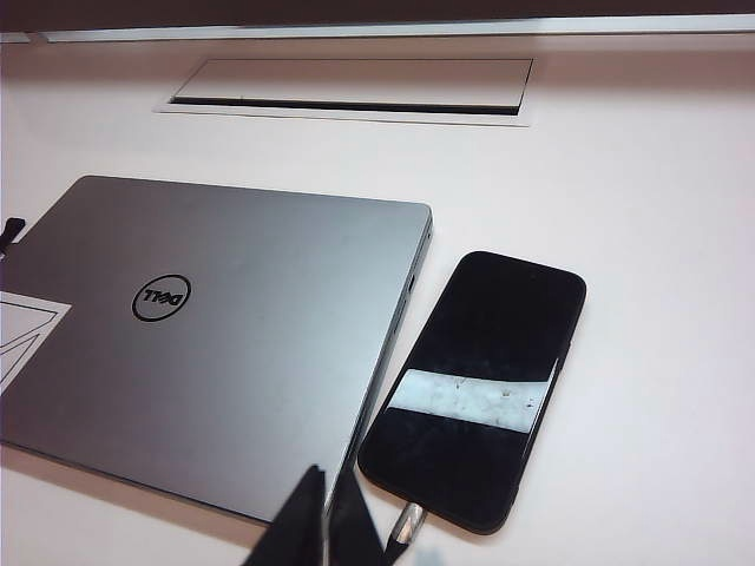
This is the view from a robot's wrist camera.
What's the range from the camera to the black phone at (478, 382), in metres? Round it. 0.30 m.
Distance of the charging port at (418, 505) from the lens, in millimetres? 266 mm.
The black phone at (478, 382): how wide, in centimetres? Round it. 8 cm.
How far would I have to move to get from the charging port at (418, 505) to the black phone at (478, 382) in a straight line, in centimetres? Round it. 7 cm.
